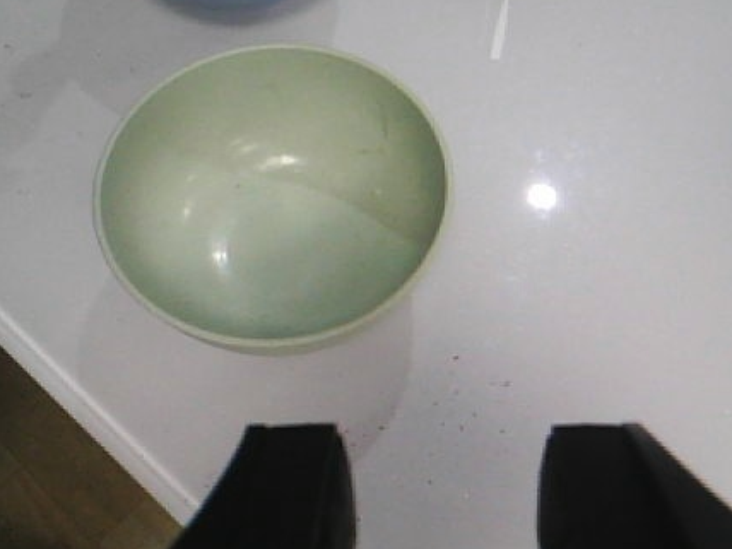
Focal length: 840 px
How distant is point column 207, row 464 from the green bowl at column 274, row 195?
Approx. 11.7 centimetres.
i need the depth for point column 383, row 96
Approx. 34.5 centimetres.
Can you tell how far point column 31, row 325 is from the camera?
Approx. 36.6 centimetres.
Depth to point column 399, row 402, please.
Approx. 34.7 centimetres.
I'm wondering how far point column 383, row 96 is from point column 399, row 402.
Approx. 12.6 centimetres.
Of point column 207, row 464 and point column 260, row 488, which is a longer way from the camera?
Point column 207, row 464.
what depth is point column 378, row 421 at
Approx. 34.3 centimetres.
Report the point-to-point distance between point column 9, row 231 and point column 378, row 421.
Approx. 18.5 centimetres.
